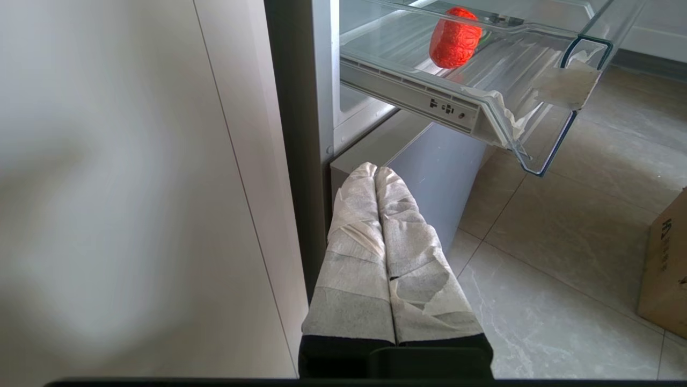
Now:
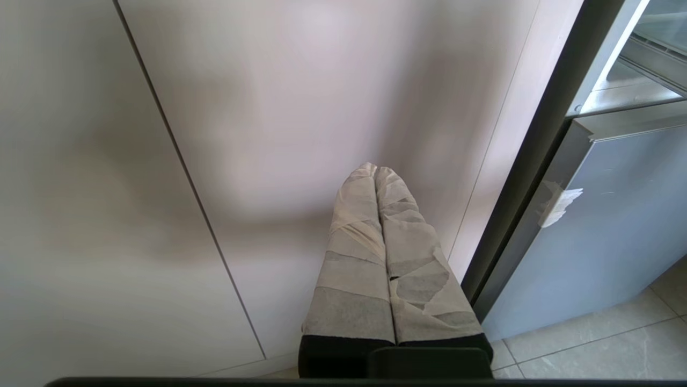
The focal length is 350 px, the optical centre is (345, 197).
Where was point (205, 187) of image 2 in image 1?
hidden
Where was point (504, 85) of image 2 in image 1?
hidden
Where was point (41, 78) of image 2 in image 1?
out of view
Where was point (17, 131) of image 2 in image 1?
out of view
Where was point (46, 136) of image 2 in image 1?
out of view
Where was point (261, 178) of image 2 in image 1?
hidden
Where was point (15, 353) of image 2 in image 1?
out of view
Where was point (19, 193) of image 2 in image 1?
out of view
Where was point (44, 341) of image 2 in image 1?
out of view
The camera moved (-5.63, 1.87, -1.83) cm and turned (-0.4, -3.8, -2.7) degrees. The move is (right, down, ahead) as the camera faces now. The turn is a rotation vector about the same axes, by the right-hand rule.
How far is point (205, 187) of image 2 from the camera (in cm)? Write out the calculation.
In image 1: hidden, so can't triangulate
Estimated depth ≈ 47.5 cm
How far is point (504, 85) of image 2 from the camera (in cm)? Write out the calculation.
In image 1: hidden, so can't triangulate
Estimated depth ≈ 49.1 cm
